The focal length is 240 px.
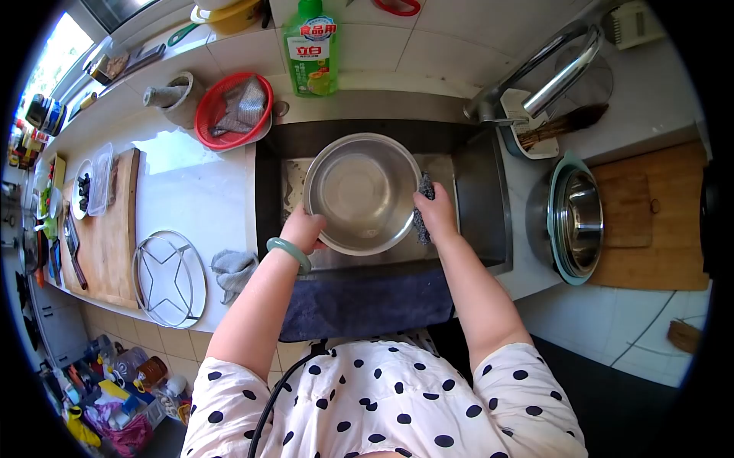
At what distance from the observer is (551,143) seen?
18.15 inches

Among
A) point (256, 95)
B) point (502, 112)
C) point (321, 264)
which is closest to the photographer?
point (256, 95)

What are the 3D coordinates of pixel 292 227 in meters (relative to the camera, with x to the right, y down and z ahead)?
(-0.099, 0.010, 0.338)

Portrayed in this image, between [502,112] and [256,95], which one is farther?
[502,112]

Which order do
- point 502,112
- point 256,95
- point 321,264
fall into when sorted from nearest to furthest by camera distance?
point 256,95, point 502,112, point 321,264

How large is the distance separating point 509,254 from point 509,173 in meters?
0.20

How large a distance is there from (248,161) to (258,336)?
32.5 centimetres

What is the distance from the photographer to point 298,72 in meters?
0.35

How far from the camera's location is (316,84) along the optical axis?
39.3cm

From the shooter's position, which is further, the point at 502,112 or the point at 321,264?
the point at 321,264

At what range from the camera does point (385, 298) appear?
0.42 metres

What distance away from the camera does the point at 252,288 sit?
0.901 feet

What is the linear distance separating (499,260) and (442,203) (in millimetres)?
251

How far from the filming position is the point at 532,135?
426 mm

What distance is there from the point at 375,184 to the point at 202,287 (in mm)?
416

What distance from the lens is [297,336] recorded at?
40.8 cm

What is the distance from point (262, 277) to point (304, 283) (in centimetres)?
16.7

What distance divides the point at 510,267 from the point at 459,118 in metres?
0.38

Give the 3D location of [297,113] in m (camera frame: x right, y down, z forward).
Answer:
(-0.177, -0.303, 0.604)

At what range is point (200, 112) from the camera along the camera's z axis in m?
0.36

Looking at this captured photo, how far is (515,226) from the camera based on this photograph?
481mm

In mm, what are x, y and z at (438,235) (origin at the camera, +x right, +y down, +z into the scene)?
(125, 25, 360)

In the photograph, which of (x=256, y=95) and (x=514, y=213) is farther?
(x=514, y=213)
